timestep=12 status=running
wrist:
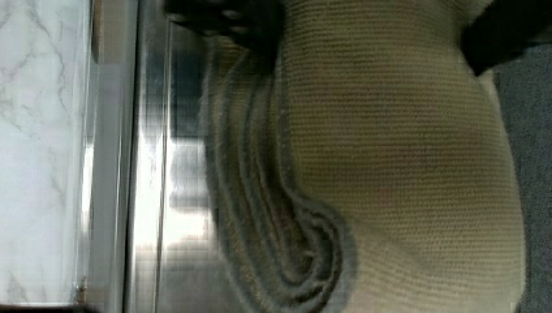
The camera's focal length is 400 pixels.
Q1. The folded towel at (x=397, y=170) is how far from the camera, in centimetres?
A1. Roughly 12.9 centimetres.

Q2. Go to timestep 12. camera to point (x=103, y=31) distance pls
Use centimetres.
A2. Close to 18.1 centimetres.

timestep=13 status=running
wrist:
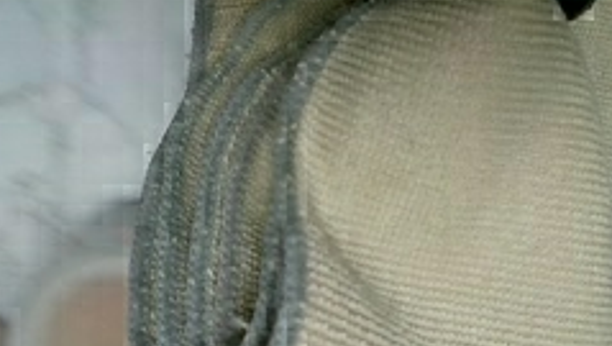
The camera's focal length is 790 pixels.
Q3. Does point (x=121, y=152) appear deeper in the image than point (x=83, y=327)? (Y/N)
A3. Y

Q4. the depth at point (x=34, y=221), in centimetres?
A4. Roughly 49.4 centimetres from the viewpoint.

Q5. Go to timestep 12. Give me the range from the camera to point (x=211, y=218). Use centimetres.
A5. Close to 16.3 centimetres.

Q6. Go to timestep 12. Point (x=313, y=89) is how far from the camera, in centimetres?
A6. About 13.0 centimetres.

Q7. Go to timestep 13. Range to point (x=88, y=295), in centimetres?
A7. About 36.0 centimetres from the camera.

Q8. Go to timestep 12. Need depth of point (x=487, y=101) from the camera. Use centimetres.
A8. 14.5 centimetres or so.

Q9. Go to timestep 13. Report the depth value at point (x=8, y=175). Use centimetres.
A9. Depth: 48.9 centimetres.

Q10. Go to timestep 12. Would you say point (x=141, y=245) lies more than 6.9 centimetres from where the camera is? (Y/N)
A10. Y

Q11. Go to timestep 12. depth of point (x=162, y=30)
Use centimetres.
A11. Close to 16.7 centimetres.

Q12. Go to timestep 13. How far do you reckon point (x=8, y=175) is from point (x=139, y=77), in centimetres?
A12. Just about 10.0 centimetres.

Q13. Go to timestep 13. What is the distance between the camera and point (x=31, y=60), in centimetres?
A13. It's about 48.0 centimetres away.

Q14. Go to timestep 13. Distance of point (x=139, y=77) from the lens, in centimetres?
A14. That's 48.9 centimetres.

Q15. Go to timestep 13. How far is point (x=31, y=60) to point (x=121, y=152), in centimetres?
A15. Roughly 7.6 centimetres in a straight line.

